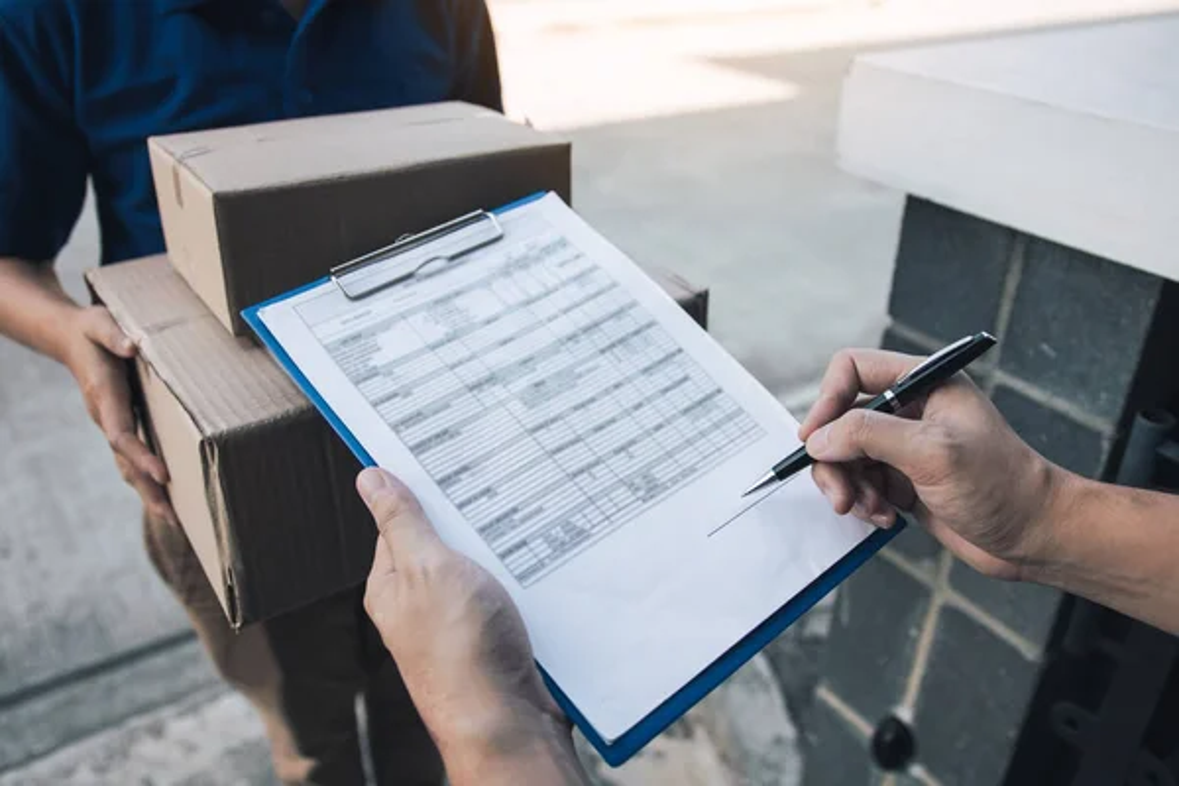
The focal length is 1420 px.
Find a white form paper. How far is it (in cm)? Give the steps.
Position in the image: (578, 449)
Edges: (378, 272), (761, 619)
Span in the image = √((761 − 378)² + (619 − 272)²) = 517 px
Real span ≈ 25.8 cm
Distance = focal length × real span / span in the image = 1420 × 25.8 / 517 = 70.9 cm
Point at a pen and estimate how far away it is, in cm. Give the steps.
Position in the image: (895, 397)
Edges: (743, 496), (989, 335)
Span in the image = √((989 − 743)² + (496 − 335)²) = 294 px
Real span ≈ 15.0 cm
Distance = focal length × real span / span in the image = 1420 × 15.0 / 294 = 72.4 cm
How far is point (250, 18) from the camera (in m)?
0.855
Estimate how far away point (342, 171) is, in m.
0.731
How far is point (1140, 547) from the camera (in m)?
0.731
